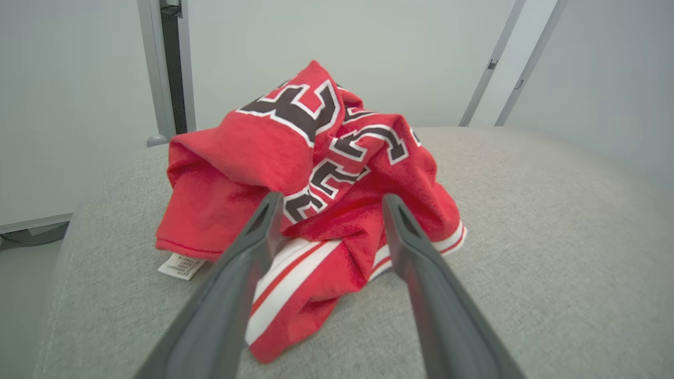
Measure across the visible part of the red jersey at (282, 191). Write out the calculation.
Real span ≈ 11.7 cm
Endpoints: (233, 110), (344, 294)
Span in pixels = sqrt((344 - 233)^2 + (294 - 110)^2) = 215 px
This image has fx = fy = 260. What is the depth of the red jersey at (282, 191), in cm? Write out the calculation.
Distance = focal length * real span / span in pixels = 260 * 11.7 / 215 = 14.1 cm
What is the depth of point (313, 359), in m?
0.136
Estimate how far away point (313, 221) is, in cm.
15.4
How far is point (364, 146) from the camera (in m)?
0.140
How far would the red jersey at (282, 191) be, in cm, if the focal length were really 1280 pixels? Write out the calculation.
Distance = focal length * real span / span in pixels = 1280 * 11.7 / 215 = 69.7 cm
